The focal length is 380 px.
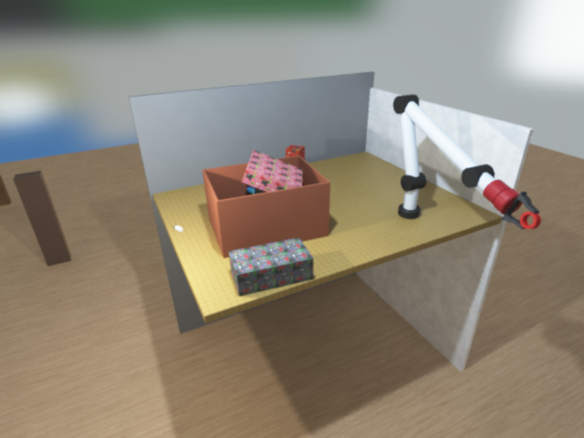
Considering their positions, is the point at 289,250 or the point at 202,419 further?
the point at 202,419

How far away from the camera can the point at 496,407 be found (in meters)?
1.81

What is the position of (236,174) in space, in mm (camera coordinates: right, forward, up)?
(-219, 1526, 176)

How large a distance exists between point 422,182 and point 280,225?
23.08 inches

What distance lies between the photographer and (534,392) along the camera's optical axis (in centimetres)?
187.1

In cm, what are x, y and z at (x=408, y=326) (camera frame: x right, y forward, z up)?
(68.8, 227.3, -63.4)

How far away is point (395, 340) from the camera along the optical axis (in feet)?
7.14

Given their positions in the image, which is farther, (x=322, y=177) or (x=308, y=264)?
(x=322, y=177)

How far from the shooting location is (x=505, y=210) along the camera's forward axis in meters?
1.12

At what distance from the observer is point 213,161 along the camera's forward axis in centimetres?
188.8

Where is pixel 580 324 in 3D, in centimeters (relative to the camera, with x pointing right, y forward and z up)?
(169.9, 226.1, -62.0)

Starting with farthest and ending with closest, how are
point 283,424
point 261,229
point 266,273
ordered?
point 283,424 > point 261,229 > point 266,273

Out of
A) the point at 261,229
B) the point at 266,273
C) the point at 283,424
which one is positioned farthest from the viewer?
the point at 283,424

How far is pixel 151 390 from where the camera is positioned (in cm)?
192.4

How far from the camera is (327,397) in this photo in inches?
73.62

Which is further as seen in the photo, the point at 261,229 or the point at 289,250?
the point at 261,229

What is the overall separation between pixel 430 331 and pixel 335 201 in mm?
1004

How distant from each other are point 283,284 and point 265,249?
0.408ft

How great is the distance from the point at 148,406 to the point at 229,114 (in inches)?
57.08

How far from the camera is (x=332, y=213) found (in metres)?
1.61

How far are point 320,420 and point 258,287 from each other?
3.166ft

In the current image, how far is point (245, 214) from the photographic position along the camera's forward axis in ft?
4.22

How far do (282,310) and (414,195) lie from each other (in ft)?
4.06
